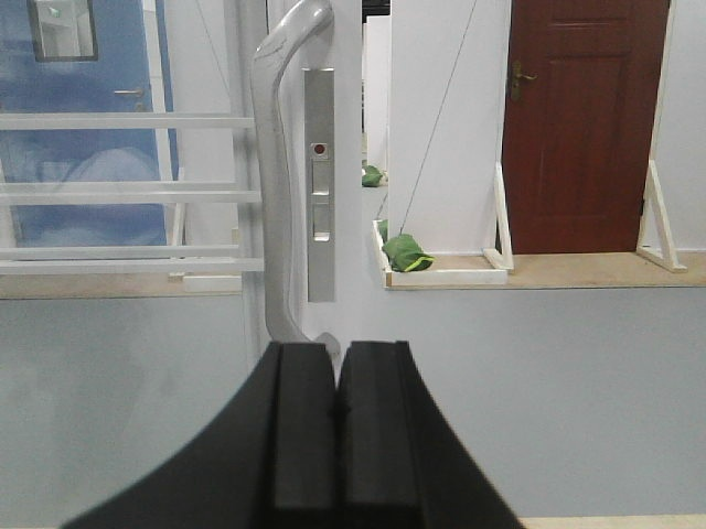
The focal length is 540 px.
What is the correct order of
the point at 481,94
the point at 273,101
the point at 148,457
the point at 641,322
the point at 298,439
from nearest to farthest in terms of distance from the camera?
the point at 298,439 < the point at 273,101 < the point at 148,457 < the point at 641,322 < the point at 481,94

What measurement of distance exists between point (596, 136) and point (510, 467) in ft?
7.134

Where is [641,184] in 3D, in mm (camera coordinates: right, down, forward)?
(1692, -324, 3063)

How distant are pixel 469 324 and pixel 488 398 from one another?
0.590 metres

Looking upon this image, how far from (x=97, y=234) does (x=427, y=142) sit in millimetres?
2702

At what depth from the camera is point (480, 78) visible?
9.697ft

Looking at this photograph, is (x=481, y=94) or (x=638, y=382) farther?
(x=481, y=94)

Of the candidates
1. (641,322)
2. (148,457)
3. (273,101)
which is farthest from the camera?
(641,322)

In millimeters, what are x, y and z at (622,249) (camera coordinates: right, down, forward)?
(1640, 42, 3165)

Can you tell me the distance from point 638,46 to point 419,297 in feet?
5.835

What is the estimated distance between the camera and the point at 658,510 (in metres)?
1.310

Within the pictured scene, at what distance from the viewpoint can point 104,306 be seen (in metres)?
0.539

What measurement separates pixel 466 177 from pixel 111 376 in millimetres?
2772

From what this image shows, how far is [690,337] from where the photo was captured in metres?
2.193

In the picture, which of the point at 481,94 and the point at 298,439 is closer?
the point at 298,439

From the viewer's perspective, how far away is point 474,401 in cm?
176.6

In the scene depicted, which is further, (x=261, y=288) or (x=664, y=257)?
(x=664, y=257)

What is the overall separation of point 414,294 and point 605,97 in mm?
1515

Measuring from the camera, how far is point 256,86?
0.419 m

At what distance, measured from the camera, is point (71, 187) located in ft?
1.660

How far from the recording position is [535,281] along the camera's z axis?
2.815 m

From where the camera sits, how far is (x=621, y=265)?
299.2 cm

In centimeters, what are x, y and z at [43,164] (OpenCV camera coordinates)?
(-27.0, -7.1, 49.9)
